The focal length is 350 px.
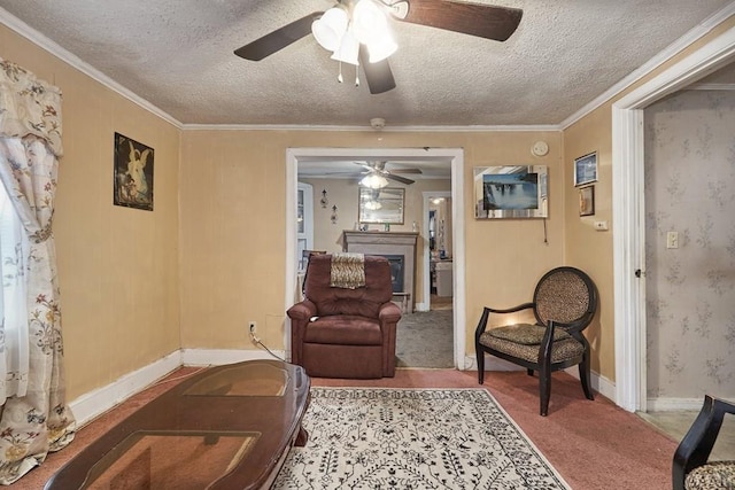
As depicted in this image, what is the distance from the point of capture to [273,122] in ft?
10.5

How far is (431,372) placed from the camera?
3.14m

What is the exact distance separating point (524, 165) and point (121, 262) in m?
3.40

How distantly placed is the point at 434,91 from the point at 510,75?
1.65ft

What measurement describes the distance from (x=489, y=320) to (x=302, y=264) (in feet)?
10.3

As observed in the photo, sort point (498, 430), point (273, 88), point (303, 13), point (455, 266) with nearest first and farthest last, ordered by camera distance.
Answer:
point (303, 13)
point (498, 430)
point (273, 88)
point (455, 266)

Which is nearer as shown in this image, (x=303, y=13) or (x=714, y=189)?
(x=303, y=13)

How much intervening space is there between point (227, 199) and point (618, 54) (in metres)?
3.12

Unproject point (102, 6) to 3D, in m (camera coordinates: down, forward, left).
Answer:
(-1.11, 1.63, 1.23)

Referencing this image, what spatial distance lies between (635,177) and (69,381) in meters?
3.85

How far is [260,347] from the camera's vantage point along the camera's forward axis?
328cm

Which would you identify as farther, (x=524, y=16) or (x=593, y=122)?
(x=593, y=122)

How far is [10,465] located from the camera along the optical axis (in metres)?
1.68

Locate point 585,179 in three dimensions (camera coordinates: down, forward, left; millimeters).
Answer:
(-534, 2867, -1774)

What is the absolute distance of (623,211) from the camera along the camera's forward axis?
2.43 meters

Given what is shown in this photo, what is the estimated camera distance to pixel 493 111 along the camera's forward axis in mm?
2902

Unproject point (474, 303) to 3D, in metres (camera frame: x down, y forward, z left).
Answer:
(0.54, 3.27, -1.00)

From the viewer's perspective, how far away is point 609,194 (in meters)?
2.57

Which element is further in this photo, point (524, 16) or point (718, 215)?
point (718, 215)

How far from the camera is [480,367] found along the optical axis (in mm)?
2842

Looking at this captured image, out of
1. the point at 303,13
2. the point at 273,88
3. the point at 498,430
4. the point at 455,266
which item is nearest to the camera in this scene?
the point at 303,13

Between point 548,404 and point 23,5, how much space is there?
3.61m

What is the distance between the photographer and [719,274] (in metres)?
2.38
